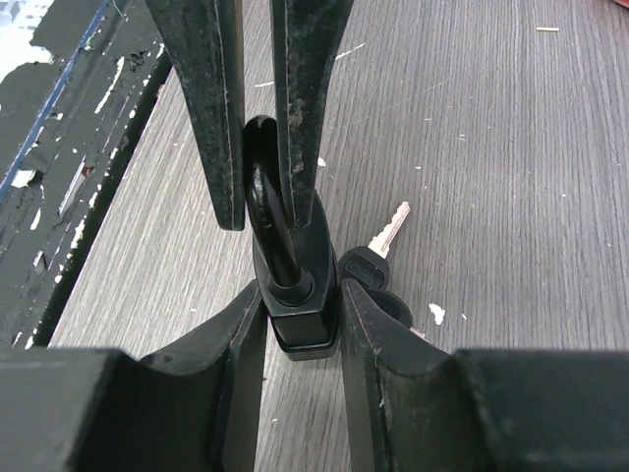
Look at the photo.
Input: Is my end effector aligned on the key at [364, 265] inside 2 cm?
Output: No.
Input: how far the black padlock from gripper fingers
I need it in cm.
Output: 4.9
